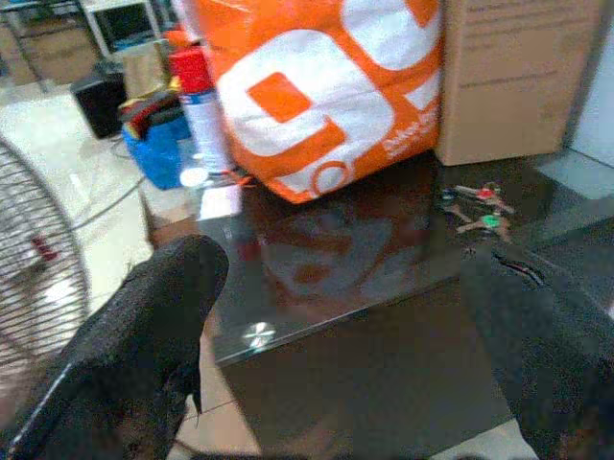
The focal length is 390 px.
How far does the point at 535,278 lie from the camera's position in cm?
7.4

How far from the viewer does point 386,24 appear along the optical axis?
0.436m

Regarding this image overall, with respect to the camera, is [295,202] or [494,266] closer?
[494,266]

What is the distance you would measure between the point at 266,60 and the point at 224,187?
0.730ft

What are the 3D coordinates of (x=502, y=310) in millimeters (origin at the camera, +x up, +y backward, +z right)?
(-16, -81, 40)

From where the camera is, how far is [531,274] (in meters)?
0.076

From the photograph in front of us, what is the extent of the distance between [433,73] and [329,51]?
6.05 inches

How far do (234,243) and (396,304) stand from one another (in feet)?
0.708

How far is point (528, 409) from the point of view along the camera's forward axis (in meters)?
0.073

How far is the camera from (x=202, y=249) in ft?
0.291

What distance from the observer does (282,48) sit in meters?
0.427

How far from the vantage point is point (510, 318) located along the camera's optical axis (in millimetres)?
78

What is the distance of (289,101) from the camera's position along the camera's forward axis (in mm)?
455

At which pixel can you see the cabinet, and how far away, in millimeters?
(317, 288), 423 millimeters

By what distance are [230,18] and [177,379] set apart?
43.5 centimetres

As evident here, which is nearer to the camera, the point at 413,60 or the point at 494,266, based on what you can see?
the point at 494,266

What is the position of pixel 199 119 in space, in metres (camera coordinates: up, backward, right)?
(0.163, -0.561, -0.162)

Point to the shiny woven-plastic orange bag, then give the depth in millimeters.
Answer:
(326, 86), 454 millimeters

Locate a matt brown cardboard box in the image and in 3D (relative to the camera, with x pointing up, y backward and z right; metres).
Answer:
(512, 71), at (0.203, -0.486, 0.255)

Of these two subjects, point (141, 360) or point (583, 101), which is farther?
point (583, 101)
